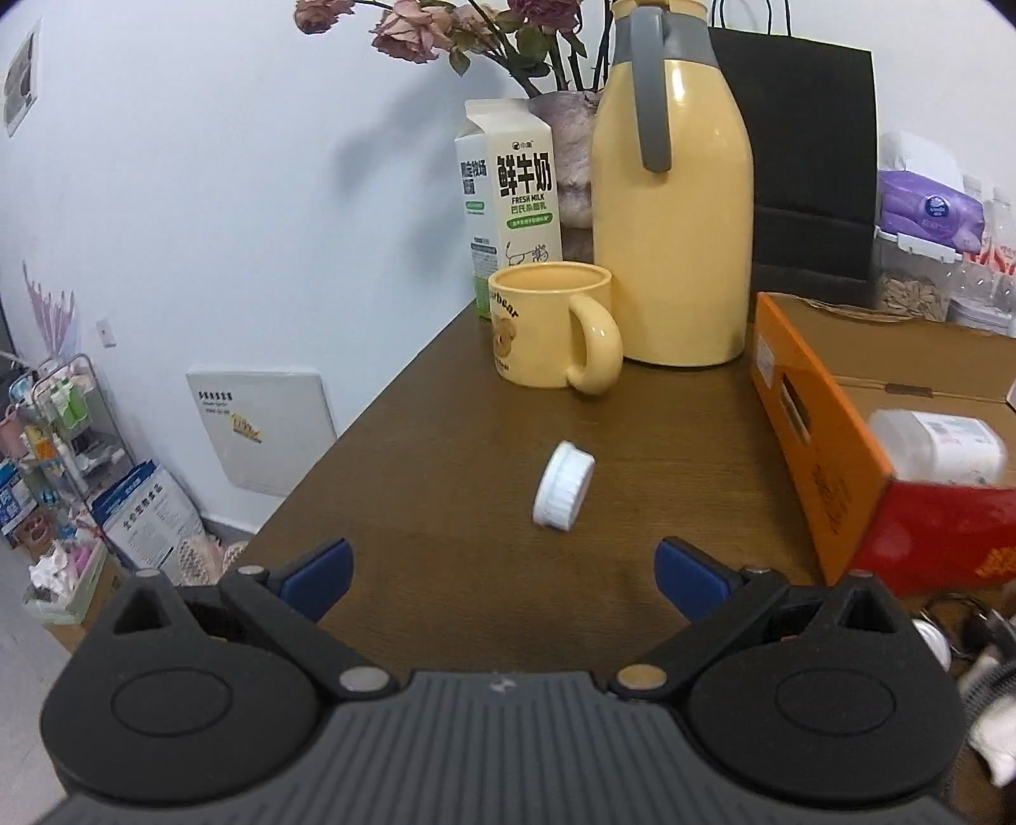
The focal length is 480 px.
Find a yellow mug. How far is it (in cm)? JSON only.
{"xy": [555, 330], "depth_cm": 32.5}
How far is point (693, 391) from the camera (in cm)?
33.4
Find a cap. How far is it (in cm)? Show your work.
Location: (569, 468)
Edge pixels: (549, 525), (577, 448)
Span in pixels = √((577 - 549)² + (525 - 448)²) = 82 px
Real span ≈ 3.8 cm
Depth = focal length · real span / span in pixels = 480 · 3.8 / 82 = 22.2 cm
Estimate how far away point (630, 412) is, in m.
0.32
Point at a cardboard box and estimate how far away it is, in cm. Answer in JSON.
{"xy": [862, 516], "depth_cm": 14.4}
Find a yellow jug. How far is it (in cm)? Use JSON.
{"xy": [672, 150], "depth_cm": 27.9}
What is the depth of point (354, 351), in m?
0.77
